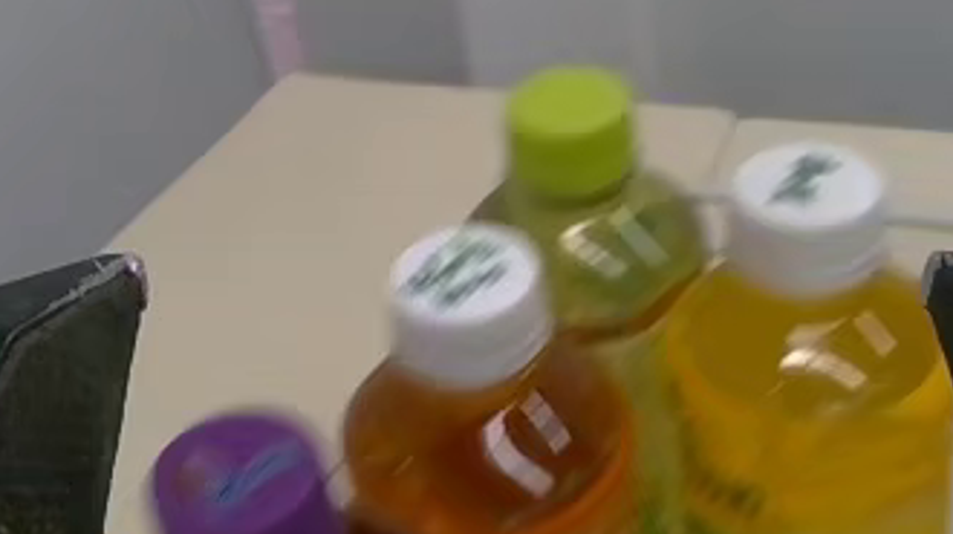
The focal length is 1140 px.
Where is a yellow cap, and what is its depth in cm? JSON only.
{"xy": [567, 114], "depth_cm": 25.5}
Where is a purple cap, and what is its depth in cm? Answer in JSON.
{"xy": [252, 526], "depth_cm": 17.7}
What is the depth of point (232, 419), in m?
0.189
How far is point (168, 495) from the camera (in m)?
0.181
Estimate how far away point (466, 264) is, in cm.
21.7
